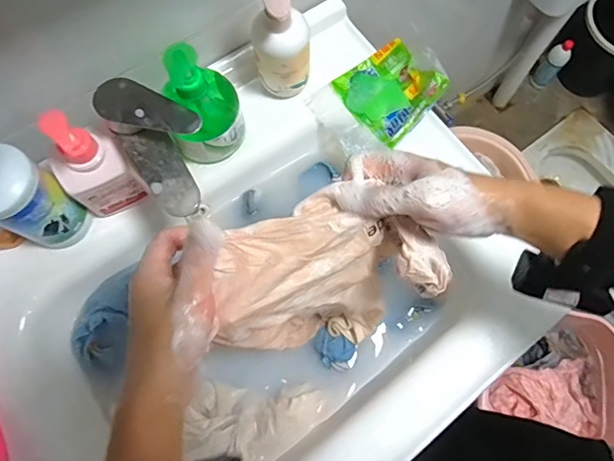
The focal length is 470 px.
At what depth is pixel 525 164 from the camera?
3.785ft

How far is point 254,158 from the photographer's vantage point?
58.2 cm

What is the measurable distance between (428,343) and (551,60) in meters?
1.26

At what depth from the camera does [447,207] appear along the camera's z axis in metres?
0.30

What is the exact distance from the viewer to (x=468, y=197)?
0.31m

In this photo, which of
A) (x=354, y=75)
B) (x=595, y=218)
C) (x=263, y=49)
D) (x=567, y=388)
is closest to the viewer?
(x=595, y=218)

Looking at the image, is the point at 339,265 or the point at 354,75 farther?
the point at 354,75

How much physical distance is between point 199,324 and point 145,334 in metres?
0.03

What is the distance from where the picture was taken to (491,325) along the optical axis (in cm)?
50.1

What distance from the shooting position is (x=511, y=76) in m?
1.38

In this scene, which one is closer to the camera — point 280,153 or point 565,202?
point 565,202

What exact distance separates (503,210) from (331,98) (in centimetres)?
32.0

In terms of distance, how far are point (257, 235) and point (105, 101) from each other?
203 mm

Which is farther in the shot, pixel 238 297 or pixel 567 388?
pixel 567 388

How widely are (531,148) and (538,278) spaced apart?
1.26 meters

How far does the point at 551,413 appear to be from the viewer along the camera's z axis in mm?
1039

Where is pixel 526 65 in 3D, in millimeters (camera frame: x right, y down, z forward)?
(666, -499, 1335)

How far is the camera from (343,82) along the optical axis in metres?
0.58

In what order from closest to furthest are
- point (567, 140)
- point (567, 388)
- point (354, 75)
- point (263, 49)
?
point (263, 49)
point (354, 75)
point (567, 388)
point (567, 140)

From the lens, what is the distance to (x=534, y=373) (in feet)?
3.52

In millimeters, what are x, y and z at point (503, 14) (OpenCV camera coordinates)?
(459, -505, 1023)

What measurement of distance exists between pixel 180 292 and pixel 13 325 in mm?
304

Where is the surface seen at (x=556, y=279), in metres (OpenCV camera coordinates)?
(0.187, 0.036, 0.344)
